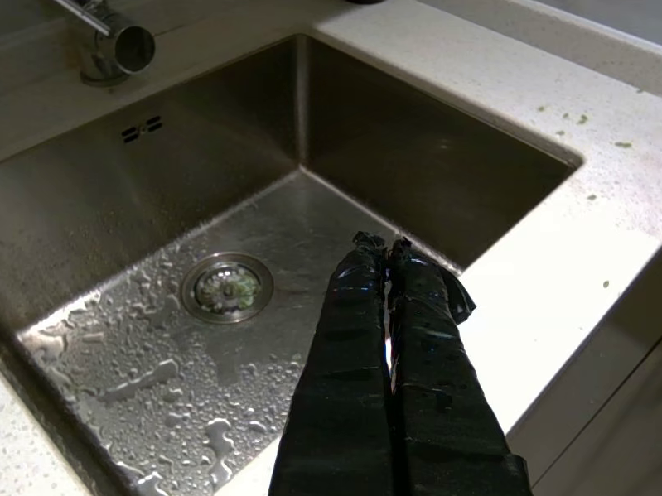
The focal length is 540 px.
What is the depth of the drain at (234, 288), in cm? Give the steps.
Real span ≈ 11.3 cm
Edge pixels: (181, 288), (273, 288)
Apparent span = 273 − 181 = 92 px
Distance from the camera = focal length × real span ÷ apparent span = 540 × 11.3 ÷ 92 = 66.3 cm
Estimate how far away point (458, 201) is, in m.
0.65
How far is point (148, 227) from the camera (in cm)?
67.0
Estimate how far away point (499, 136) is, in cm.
56.6
